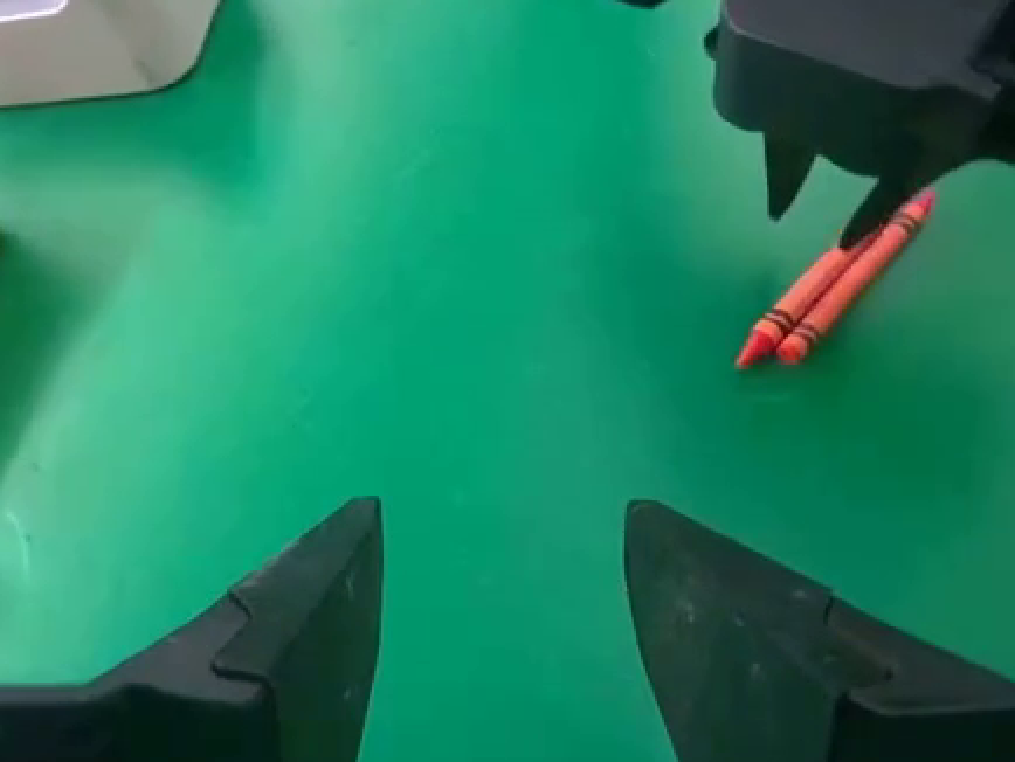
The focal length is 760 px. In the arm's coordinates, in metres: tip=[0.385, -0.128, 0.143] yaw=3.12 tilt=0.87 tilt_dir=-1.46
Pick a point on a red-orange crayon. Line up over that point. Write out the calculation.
Red-orange crayon: pixel (796, 354)
Where the gripper would land: (546, 688)
Error right in the image ≈ 0.093 m
Error up in the image ≈ 0.105 m
Image right, in the arm's axes = (cos(yaw), sin(yaw)) = (cos(3.12), sin(3.12)) = (-1.000, 0.022)
Image up, in the arm's axes = (-sin(yaw), cos(yaw)) = (-0.022, -1.000)
Move = error right * image right + error up * image up = 0.093 * (-1.000, 0.022) + 0.105 * (-0.022, -1.000) = (-0.095, -0.103) m
Goal = tip + move = (0.385, -0.128) + (-0.095, -0.103) = (0.290, -0.231) m
Length of the move = sqrt((-0.095)^2 + (-0.103)^2) = 0.140 m
Lined up before the move (within 0.02 m)? 0.140 >= 0.02, so no
